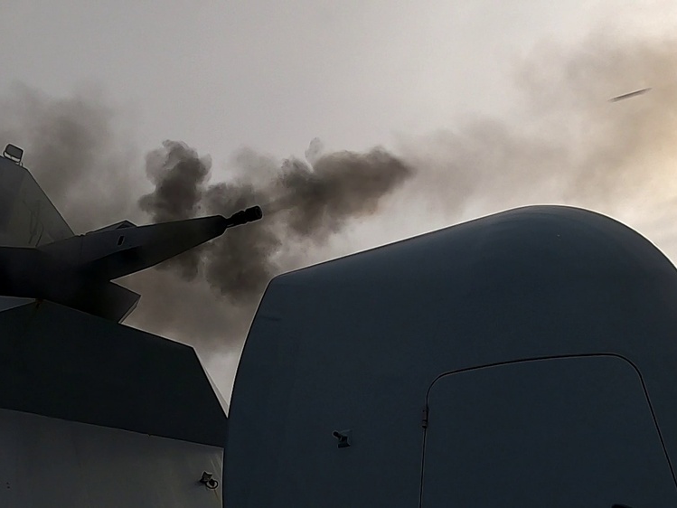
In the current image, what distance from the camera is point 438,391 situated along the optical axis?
9.20ft

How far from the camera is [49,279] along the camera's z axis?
5.64 metres

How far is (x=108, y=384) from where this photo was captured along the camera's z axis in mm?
5262

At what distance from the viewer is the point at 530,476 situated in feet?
8.20

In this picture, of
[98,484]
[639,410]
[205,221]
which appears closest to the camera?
[639,410]

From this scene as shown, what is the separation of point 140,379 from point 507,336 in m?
3.47

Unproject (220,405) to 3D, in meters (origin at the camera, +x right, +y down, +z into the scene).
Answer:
(-0.96, 1.24, 6.03)

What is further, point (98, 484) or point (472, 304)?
point (98, 484)

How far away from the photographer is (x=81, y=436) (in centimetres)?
502

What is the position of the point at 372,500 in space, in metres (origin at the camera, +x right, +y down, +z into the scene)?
(0.13, 0.94, 2.82)

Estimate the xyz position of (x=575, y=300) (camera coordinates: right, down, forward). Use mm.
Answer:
(862, 170, 2745)

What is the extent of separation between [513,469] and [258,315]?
152 cm

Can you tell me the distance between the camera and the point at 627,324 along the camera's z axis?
8.80 feet

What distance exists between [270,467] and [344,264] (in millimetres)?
1003

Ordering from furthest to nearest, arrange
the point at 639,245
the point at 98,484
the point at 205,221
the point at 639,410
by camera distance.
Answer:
the point at 205,221
the point at 98,484
the point at 639,245
the point at 639,410

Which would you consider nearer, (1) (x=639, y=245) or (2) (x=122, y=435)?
(1) (x=639, y=245)

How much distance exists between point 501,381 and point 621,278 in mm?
609

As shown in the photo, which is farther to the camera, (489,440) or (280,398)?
(280,398)

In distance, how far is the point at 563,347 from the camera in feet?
8.73

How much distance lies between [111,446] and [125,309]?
128cm

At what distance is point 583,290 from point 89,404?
12.0 ft

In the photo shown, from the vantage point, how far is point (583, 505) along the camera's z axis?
2401mm

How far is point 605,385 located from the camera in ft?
8.41
